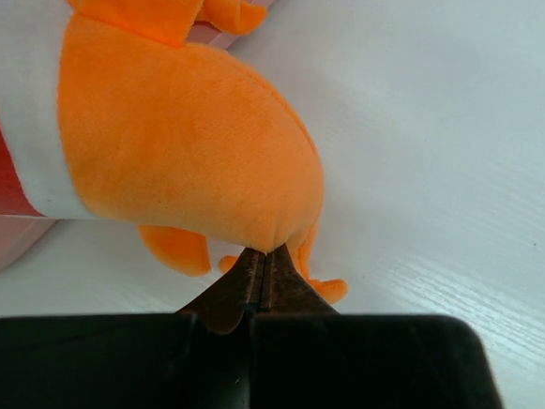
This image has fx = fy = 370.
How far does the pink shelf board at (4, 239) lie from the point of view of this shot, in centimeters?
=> Around 21.5 centimeters
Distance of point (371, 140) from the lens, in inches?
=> Around 8.3 inches
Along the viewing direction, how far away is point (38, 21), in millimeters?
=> Around 107 millimeters
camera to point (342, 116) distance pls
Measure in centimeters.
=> Around 21.4 centimeters
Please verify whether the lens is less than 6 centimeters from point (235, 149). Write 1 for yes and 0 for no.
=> 0
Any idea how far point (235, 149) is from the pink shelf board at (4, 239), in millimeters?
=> Around 174 millimeters
